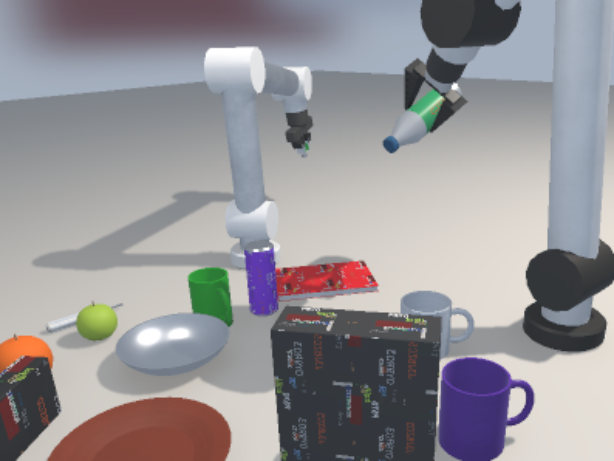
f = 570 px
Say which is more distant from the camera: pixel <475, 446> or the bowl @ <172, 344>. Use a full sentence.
Seen from the camera, of pixel <475, 446> and the bowl @ <172, 344> the further one is the bowl @ <172, 344>.

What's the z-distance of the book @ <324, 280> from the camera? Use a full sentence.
Looking through the camera, the book @ <324, 280> is about 1171 mm away.

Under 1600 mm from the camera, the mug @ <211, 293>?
yes

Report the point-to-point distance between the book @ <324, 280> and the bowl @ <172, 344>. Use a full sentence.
Measured point to point, the book @ <324, 280> and the bowl @ <172, 344> are 339 mm apart.

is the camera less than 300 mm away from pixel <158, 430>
no

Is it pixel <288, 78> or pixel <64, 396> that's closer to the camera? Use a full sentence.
Between pixel <64, 396> and pixel <288, 78>, the nearer to the camera turns out to be pixel <64, 396>.

